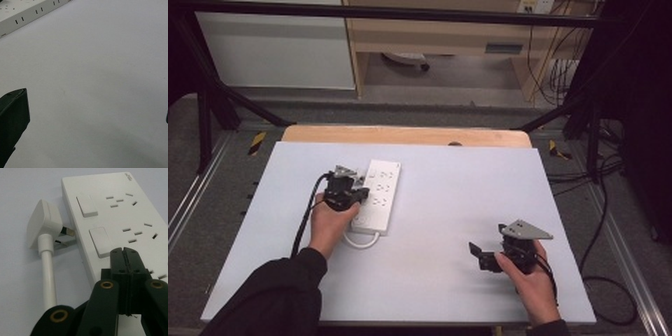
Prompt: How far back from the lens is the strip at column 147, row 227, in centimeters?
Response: 13.6

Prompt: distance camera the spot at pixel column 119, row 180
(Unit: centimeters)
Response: 17.2

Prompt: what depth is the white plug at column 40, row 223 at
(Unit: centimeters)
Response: 12.3

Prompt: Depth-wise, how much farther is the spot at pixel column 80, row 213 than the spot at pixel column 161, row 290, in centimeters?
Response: 8.1

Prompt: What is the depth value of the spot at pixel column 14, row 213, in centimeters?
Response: 17.6

